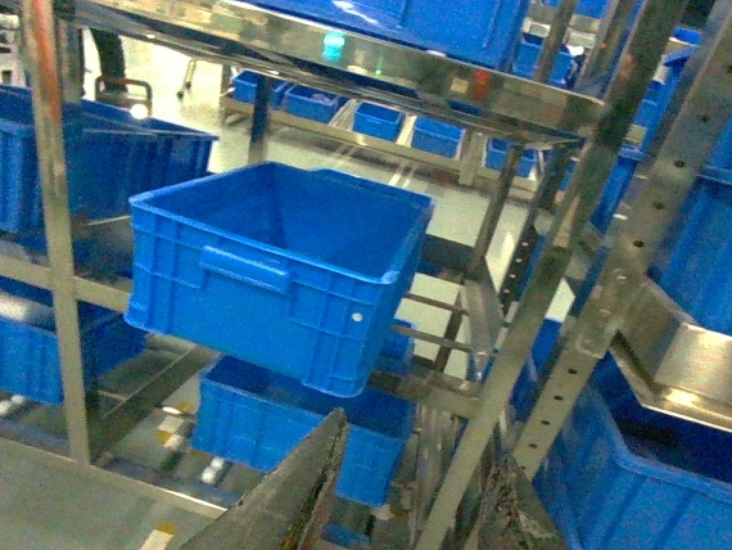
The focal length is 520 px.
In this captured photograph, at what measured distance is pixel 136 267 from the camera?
624 mm

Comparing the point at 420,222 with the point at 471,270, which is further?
the point at 471,270

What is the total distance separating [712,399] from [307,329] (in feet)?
1.513

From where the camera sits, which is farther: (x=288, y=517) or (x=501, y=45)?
(x=501, y=45)

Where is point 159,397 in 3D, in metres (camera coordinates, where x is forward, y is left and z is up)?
(1.203, 0.477, -0.286)

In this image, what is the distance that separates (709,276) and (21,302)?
1201 millimetres

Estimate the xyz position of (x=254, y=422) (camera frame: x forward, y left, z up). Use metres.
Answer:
(1.000, 0.215, -0.287)

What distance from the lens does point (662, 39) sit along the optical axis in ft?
1.640

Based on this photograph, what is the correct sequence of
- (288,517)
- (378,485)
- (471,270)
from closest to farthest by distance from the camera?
1. (288,517)
2. (378,485)
3. (471,270)

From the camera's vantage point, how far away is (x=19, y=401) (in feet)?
3.542

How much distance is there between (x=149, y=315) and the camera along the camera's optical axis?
638 millimetres

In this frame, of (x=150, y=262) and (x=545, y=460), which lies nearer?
(x=150, y=262)

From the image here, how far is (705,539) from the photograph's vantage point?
66.7 centimetres

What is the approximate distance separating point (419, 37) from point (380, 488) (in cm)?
80.8

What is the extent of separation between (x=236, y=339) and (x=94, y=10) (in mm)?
533

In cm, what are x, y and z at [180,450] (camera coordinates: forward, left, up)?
(134.7, 48.4, -45.9)

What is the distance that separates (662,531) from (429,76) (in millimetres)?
672

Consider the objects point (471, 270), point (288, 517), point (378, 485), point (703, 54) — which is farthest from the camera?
point (471, 270)

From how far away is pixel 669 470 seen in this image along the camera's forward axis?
25.33 inches

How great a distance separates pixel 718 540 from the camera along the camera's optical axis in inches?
26.15

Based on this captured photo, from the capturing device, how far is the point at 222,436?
1.026 meters

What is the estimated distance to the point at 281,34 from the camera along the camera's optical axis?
1.851 ft

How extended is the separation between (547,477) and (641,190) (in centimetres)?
55.3
